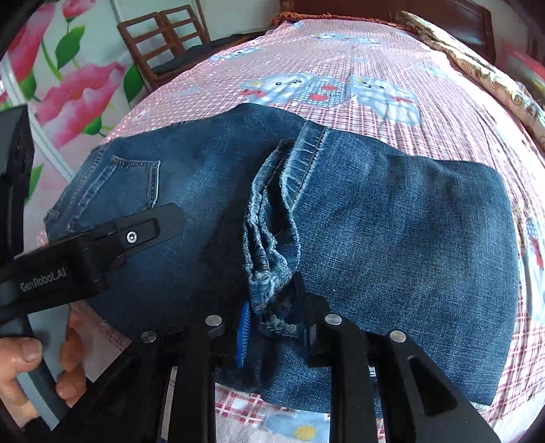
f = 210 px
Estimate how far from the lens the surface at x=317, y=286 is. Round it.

Somewhere near 11 cm.

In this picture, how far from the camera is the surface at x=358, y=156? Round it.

Approximately 15 cm.

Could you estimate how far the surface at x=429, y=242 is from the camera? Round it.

Roughly 11 cm.

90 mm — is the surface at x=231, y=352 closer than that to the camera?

Yes

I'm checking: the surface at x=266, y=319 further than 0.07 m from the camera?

Yes

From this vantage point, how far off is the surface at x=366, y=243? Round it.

The camera is 12 cm from the surface at x=366, y=243.

